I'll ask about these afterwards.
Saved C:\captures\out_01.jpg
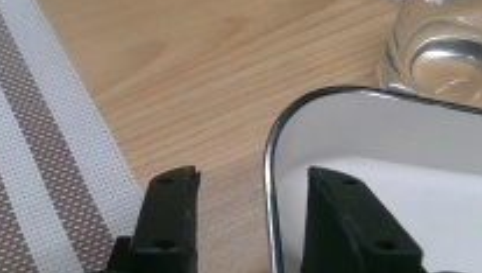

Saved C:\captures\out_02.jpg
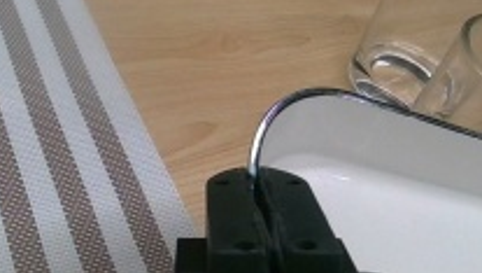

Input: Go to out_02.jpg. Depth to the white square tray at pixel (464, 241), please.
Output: 18.3 cm
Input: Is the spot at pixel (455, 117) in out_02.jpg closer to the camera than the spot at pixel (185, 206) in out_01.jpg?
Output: no
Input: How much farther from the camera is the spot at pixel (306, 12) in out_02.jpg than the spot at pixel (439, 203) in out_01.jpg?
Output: 19.6 cm
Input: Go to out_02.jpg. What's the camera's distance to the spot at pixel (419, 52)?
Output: 27.0 cm
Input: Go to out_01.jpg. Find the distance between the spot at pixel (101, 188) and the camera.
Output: 15.3 cm
